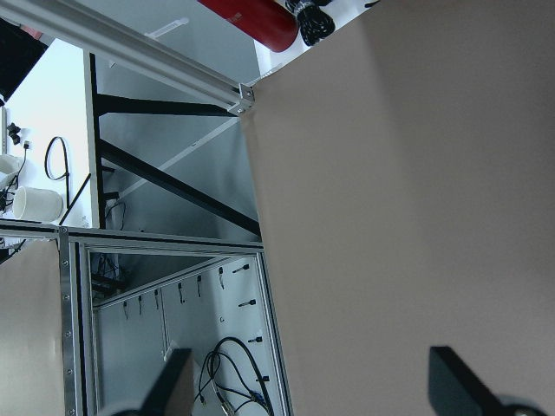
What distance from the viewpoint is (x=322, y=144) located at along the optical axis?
1.557 ft

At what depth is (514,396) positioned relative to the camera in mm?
322

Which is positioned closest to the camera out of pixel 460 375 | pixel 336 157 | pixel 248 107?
pixel 460 375

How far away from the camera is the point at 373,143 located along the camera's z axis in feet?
1.406

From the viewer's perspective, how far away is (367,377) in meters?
0.413

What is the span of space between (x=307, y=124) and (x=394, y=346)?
0.270m

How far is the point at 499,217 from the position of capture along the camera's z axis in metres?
0.344

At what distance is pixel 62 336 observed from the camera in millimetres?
642

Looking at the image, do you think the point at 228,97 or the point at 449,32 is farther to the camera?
the point at 228,97

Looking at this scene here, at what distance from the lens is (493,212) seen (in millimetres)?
347

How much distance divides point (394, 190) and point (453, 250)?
8.2cm

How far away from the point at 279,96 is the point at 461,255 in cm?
30.4

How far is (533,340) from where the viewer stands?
12.56 inches

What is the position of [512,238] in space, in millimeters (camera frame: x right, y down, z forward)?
(196, 24, 337)

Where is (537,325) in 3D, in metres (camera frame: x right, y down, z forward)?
(0.206, 0.091, 0.319)

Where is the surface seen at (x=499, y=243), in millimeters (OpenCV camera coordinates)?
(189, 28, 342)

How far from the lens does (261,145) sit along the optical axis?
21.35 inches

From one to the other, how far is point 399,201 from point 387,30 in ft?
0.612

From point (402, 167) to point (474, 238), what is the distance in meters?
0.096

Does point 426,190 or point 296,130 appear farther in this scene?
point 296,130

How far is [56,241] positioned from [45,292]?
0.089 metres

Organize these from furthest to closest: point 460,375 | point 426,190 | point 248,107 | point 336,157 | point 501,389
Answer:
point 248,107 > point 336,157 > point 426,190 > point 501,389 > point 460,375
